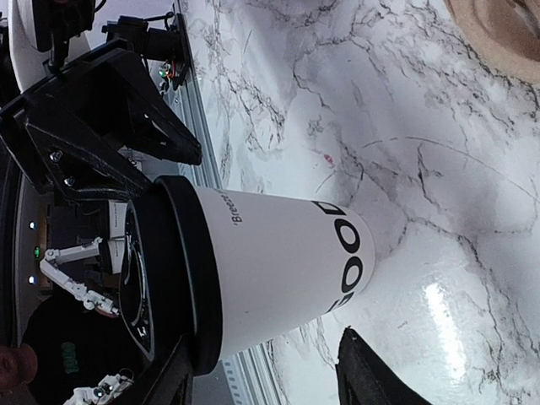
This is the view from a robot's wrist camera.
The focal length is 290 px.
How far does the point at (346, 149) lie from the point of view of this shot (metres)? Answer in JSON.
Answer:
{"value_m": 0.174}
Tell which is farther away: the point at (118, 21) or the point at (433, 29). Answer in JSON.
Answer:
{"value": "point at (118, 21)"}
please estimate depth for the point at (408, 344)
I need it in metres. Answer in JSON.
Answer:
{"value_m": 0.132}
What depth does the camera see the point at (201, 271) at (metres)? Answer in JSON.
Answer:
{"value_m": 0.089}
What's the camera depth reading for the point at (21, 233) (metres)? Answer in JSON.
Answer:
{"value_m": 3.098}
